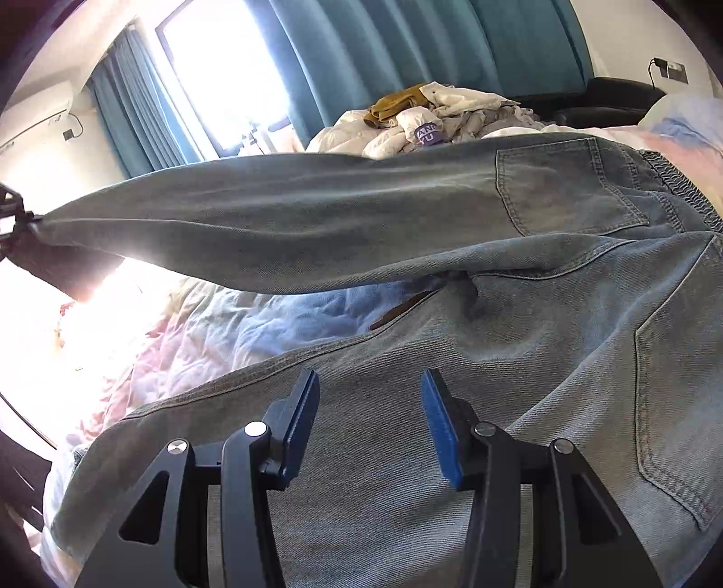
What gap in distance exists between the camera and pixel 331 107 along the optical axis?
3.687 feet

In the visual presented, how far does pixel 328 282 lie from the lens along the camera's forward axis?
0.210m

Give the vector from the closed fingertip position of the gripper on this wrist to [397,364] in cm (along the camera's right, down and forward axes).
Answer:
(1.8, 0.2, 4.5)

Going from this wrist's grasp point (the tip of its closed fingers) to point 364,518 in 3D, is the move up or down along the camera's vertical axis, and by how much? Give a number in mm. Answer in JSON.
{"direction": "down", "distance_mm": 80}

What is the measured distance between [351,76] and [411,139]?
24.94 inches

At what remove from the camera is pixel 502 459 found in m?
0.062

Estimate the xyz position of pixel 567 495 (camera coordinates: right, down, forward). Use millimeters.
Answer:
(52, 49, 45)

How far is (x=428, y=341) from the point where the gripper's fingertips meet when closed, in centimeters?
5.9

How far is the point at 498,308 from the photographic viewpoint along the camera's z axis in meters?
0.174

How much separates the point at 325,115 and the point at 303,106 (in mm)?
127

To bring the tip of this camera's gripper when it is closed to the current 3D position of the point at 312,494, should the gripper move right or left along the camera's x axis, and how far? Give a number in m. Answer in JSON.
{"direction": "left", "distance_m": 0.034}

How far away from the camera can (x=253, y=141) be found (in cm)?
109.4

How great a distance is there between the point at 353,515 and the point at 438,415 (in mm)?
91

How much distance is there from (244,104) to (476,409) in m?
1.886

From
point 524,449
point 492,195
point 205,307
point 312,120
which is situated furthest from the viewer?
point 312,120

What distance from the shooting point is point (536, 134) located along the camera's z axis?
244 millimetres

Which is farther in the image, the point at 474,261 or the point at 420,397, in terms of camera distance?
the point at 474,261

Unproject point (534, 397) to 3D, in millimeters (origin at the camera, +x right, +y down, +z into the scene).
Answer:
(91, 51, 125)

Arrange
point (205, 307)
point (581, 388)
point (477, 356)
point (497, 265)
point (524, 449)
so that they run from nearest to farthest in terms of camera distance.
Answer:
1. point (524, 449)
2. point (581, 388)
3. point (477, 356)
4. point (497, 265)
5. point (205, 307)

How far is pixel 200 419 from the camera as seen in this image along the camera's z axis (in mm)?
180

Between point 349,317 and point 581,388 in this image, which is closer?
point 581,388

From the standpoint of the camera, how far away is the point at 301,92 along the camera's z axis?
3.502 ft

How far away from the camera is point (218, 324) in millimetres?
332

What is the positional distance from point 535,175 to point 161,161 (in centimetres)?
202.2

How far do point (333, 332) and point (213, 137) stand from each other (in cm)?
188.5

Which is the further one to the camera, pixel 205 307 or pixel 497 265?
pixel 205 307

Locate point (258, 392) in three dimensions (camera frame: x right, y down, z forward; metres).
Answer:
(-0.083, 0.067, 0.192)
